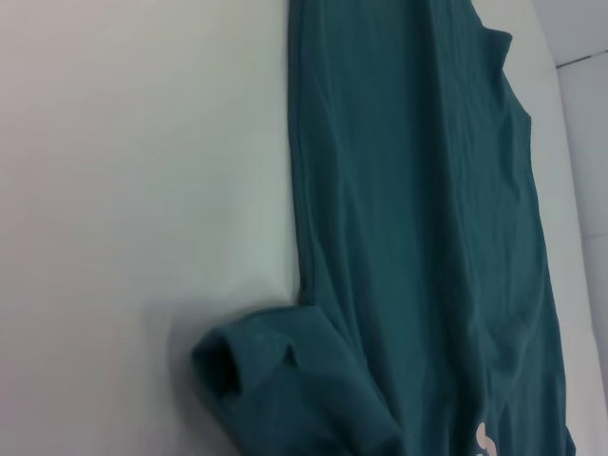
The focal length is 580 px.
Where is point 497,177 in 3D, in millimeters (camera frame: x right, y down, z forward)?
(190, -53, 553)

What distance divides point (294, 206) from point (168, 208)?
73 mm

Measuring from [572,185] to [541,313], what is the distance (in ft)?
1.779

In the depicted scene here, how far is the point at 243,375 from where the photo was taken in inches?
7.01

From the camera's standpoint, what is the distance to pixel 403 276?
314mm

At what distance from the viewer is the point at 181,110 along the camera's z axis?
0.195m

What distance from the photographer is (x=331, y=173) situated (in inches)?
9.64

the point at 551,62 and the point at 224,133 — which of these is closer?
the point at 224,133

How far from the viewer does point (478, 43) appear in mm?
594

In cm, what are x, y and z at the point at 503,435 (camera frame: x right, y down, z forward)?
(13.9, 13.8, 39.5)

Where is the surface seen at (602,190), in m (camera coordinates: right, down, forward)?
(0.548, -0.075, 1.050)

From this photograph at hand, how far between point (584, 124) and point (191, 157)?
43.70 inches

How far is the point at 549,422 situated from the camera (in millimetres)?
505

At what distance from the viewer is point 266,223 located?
224 millimetres

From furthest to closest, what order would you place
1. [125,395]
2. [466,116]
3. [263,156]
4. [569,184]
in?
[569,184], [466,116], [263,156], [125,395]

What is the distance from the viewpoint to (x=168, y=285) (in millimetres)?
175

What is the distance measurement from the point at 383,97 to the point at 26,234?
25.1 cm

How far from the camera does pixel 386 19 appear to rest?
1.246 ft

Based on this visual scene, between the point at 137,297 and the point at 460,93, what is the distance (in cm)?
40.7

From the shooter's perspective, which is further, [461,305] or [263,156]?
[461,305]

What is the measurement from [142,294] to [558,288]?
0.656 meters

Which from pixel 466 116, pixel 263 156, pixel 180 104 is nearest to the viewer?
pixel 180 104

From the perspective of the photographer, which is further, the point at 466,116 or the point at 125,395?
the point at 466,116
